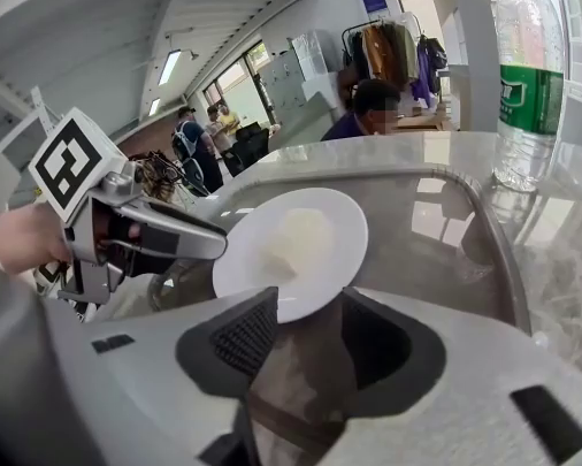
the plate located at x=293, y=242 ↔ the spot at pixel x=297, y=335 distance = 3.5in
the spot at pixel x=423, y=114 compared to the plate located at x=293, y=242, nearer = The plate located at x=293, y=242
true distance the spot at pixel x=362, y=55 to the spot at pixel x=174, y=236 = 104.8in
range the spot at pixel x=222, y=55 to the spot at pixel x=217, y=267 = 194.5in
the spot at pixel x=174, y=236 distance to camera = 5.7in
the spot at pixel x=217, y=267 distance to camera = 6.8in
distance from camera to the spot at pixel x=297, y=335 = 4.6in
the spot at pixel x=328, y=55 distance from viewpoint = 65.3in
